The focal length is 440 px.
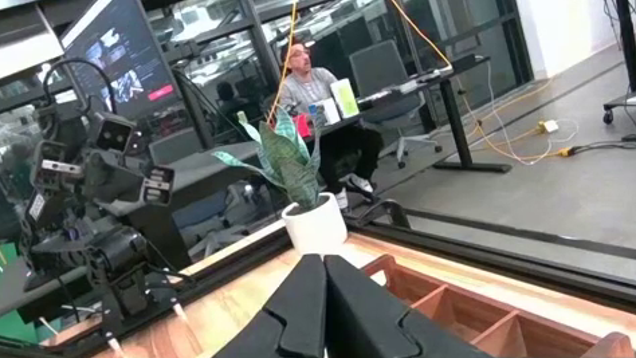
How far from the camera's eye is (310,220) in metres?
0.693

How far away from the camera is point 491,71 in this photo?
4.632 meters

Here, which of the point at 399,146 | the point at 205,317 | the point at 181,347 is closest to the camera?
the point at 181,347

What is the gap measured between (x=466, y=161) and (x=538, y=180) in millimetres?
600

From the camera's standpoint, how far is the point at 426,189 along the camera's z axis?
3182 millimetres

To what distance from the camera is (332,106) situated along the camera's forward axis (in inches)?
95.26

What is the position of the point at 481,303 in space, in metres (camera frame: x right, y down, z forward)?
(0.140, 0.108, 0.380)

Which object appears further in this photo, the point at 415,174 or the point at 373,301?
the point at 415,174

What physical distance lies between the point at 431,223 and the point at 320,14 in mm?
2337

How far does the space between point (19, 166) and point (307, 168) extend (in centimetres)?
343.2

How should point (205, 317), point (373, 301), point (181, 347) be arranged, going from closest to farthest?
1. point (373, 301)
2. point (181, 347)
3. point (205, 317)

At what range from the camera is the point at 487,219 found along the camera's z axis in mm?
2427

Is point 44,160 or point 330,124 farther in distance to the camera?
point 330,124

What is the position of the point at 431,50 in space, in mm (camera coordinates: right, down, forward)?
(1066, -1215, 4236)

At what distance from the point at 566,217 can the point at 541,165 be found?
781mm

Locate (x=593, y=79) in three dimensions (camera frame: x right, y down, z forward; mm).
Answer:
(2499, -898, 4134)

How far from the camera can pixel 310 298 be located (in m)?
0.078

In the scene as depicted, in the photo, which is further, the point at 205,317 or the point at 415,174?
the point at 415,174

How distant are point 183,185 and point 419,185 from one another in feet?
8.275

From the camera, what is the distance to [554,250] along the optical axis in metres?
1.944

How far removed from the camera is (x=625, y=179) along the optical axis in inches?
91.43

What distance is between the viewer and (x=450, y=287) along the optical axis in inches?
16.21

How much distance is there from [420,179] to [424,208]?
599 mm
